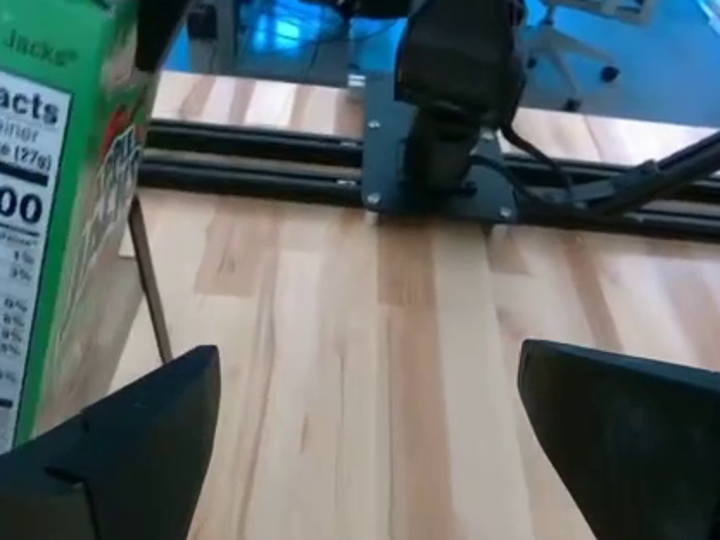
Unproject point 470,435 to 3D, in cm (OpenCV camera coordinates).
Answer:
(6.7, 10.2, 34.7)

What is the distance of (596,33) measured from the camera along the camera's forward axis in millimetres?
2717

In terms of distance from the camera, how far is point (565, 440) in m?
0.094

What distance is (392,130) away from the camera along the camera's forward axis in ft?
1.691

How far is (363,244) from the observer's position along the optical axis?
450 millimetres

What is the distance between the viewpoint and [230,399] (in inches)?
13.43

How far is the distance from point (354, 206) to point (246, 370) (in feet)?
0.593

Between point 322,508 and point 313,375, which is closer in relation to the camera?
point 322,508

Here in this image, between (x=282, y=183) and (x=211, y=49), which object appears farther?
(x=211, y=49)

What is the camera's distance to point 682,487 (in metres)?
0.069

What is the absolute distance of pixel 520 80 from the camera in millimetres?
392

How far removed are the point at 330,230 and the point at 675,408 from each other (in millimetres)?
393

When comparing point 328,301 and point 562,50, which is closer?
point 328,301

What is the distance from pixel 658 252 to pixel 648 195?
0.183 ft

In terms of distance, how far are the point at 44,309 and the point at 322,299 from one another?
298mm

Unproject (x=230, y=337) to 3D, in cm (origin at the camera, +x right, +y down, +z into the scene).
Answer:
(-8.8, 4.6, 37.2)

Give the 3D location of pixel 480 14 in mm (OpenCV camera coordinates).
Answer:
(75, -160, 356)

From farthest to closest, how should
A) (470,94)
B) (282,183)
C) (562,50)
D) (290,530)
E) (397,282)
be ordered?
(562,50), (282,183), (397,282), (470,94), (290,530)

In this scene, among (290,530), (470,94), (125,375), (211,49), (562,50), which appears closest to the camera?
(290,530)

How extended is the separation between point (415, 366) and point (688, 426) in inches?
12.24

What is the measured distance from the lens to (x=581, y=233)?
1.602 feet

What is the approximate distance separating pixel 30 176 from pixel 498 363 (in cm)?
33.6

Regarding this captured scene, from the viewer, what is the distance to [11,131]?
9.4cm
